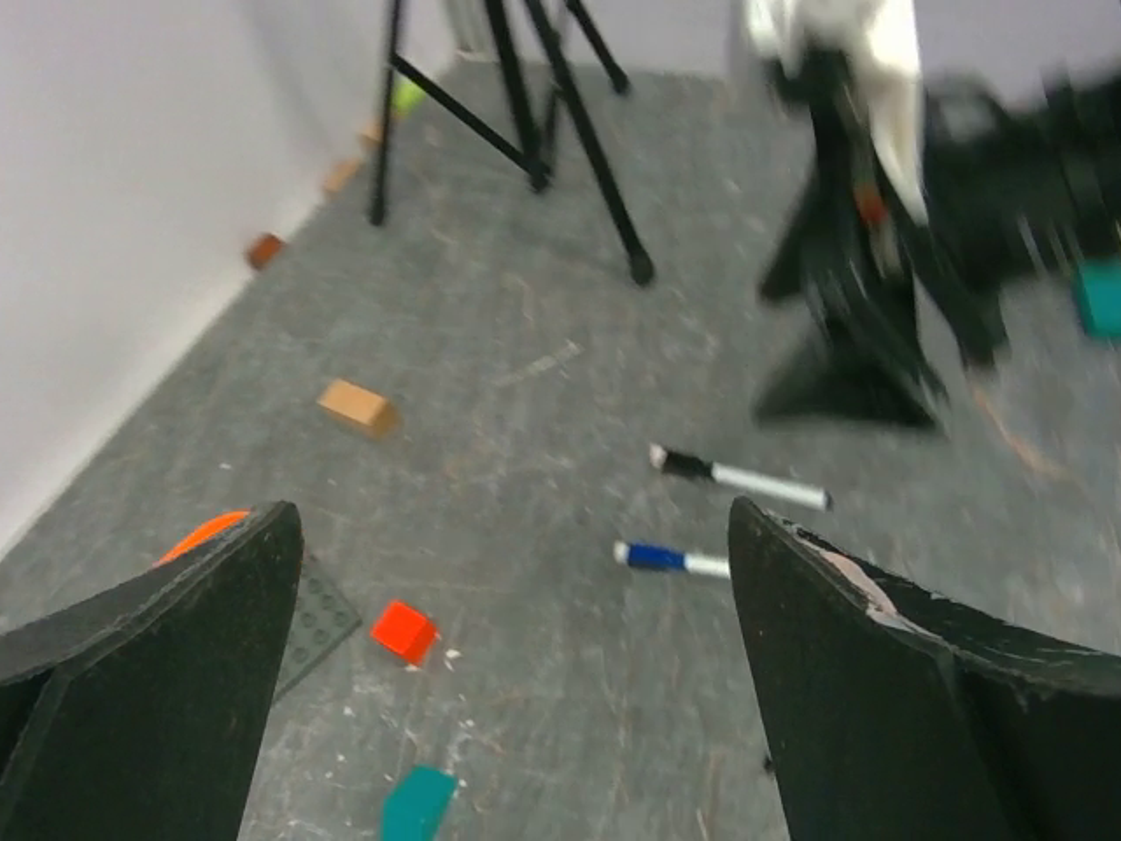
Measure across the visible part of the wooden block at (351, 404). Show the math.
Physical span ~ 5.9 cm
Endpoints: (325, 391), (395, 426)
Apparent span = sqrt((395 - 325)**2 + (426 - 391)**2) = 78 px
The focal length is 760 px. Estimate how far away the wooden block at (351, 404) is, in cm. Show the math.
Distance = focal length * physical span / apparent span = 760 * 5.9 / 78 = 57.5 cm
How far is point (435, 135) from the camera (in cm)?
76.6
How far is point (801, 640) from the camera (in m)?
0.108
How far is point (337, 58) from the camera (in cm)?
74.7
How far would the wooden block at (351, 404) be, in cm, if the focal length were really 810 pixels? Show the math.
Distance = focal length * physical span / apparent span = 810 * 5.9 / 78 = 61.3 cm
